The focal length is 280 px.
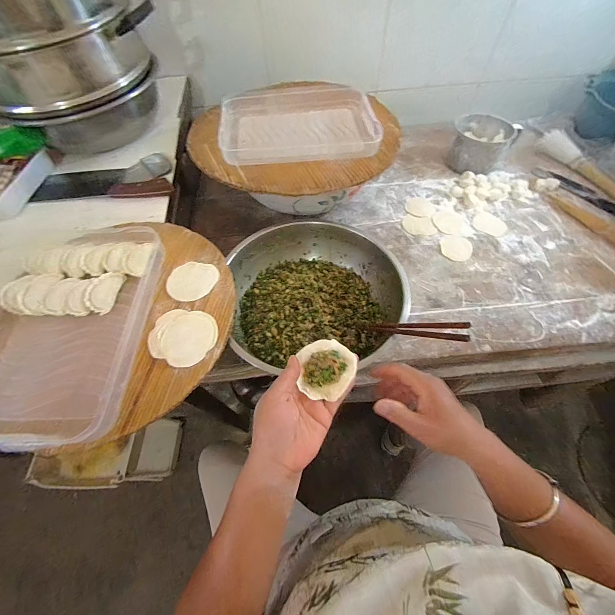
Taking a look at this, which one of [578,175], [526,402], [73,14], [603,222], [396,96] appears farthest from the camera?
[526,402]

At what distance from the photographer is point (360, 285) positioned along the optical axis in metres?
0.556

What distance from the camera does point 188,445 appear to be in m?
1.110

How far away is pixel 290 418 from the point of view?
0.949ft

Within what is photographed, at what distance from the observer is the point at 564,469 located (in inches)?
40.07

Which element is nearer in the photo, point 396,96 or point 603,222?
point 603,222

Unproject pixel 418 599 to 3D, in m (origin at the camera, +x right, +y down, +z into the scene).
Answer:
(0.090, 0.237, 0.231)

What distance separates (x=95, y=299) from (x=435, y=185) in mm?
769

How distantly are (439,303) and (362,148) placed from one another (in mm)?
342

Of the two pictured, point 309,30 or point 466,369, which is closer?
point 466,369

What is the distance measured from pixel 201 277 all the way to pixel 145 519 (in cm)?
106.6

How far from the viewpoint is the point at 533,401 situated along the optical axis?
1.087 meters

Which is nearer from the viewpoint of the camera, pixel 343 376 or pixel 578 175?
pixel 343 376

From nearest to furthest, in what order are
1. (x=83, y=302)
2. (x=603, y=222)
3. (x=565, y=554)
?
(x=565, y=554) → (x=83, y=302) → (x=603, y=222)

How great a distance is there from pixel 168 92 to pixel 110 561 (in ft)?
4.862

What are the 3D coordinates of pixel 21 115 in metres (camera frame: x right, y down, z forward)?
(-0.543, -0.364, 0.540)

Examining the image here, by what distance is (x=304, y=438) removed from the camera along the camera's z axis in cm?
29.2

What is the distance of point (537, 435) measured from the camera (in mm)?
1066

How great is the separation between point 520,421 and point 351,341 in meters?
1.038

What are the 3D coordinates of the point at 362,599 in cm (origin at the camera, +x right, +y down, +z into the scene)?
(4.3, 22.6, 21.9)

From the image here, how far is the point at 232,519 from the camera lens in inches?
10.90

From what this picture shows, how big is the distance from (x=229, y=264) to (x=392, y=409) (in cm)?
34.7

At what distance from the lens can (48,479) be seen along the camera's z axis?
2.612 feet
